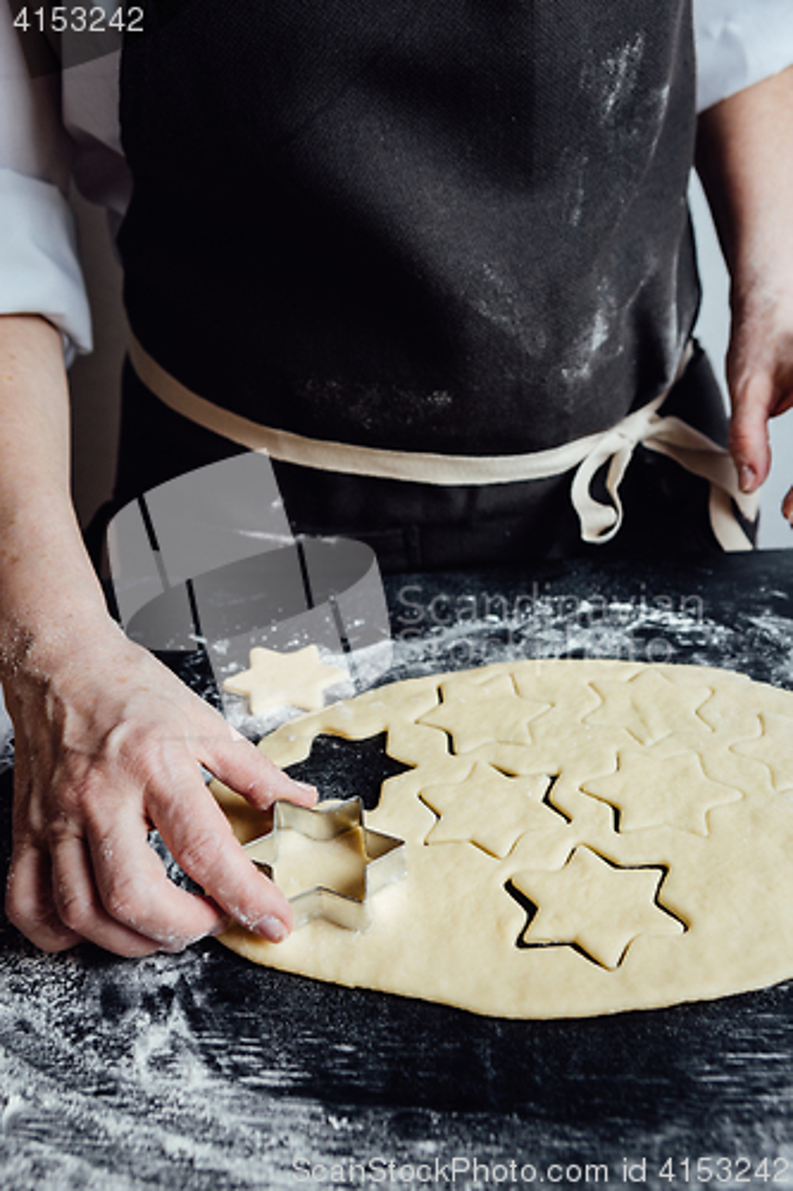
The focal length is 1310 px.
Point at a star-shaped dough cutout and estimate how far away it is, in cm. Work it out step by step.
Pixel: (594, 906)
Edge pixels: (515, 887), (684, 927)
Span in pixels = sqrt((684 - 515)^2 + (927 - 887)^2) = 174 px
Real span: about 7.6 cm
Depth = focal length * real span / span in pixels = 1310 * 7.6 / 174 = 57.2 cm
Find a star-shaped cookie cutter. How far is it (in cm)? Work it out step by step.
Pixel: (327, 830)
Edge pixels: (275, 822), (379, 889)
Span in pixels = sqrt((379 - 275)^2 + (889 - 822)^2) = 124 px
Real span: about 5.6 cm
Depth = focal length * real span / span in pixels = 1310 * 5.6 / 124 = 59.2 cm
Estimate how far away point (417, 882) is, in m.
0.598
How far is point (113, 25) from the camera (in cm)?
68.7
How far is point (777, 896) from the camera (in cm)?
57.0
